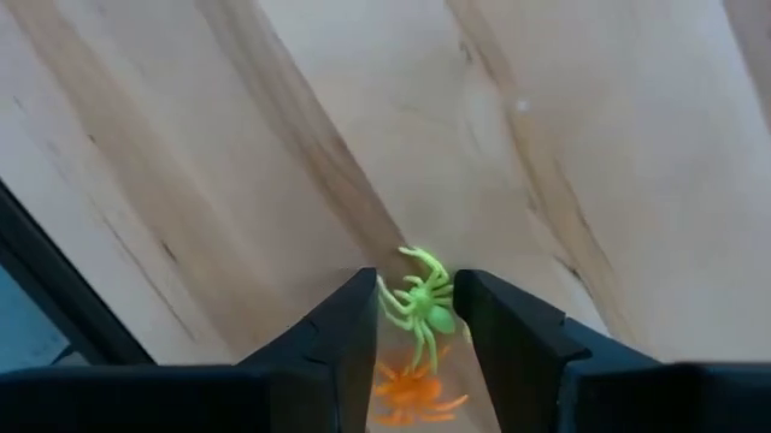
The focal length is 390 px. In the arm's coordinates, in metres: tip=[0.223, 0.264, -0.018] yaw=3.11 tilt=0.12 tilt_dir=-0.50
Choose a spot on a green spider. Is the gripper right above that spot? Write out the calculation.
Green spider: at (419, 304)
Where the gripper would land: (431, 283)
Gap right in the picture ≈ -0.002 m
Gap up in the picture ≈ -0.001 m
Picture right, in the arm's axes = (cos(yaw), sin(yaw)) = (cos(3.11), sin(3.11)) = (-1.000, 0.032)
Picture up, in the arm's axes = (-sin(yaw), cos(yaw)) = (-0.032, -1.000)
Move = gap right * picture right + gap up * picture up = -0.002 * (-1.000, 0.032) + (-0.001) * (-0.032, -1.000) = (0.002, 0.001) m
New position = tip + move = (0.223, 0.264) + (0.002, 0.001) = (0.225, 0.265) m
Distance to move = sqrt(0.002^2 + 0.001^2) = 0.002 m
Lined up (within 0.02 m)? 0.002 < 0.02, so yes
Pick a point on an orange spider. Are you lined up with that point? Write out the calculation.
Orange spider: at (410, 391)
Where the gripper would land: (431, 283)
Gap right in the picture ≈ -0.004 m
Gap up in the picture ≈ -0.029 m
Picture right, in the arm's axes = (cos(yaw), sin(yaw)) = (cos(3.11), sin(3.11)) = (-1.000, 0.032)
Picture up, in the arm's axes = (-sin(yaw), cos(yaw)) = (-0.032, -1.000)
Move = gap right * picture right + gap up * picture up = -0.004 * (-1.000, 0.032) + (-0.029) * (-0.032, -1.000) = (0.005, 0.029) m
New position = tip + move = (0.223, 0.264) + (0.005, 0.029) = (0.228, 0.293) m
Distance to move = sqrt(0.005^2 + 0.029^2) = 0.029 m
Lined up (within 0.02 m)? 0.029 >= 0.02, so no
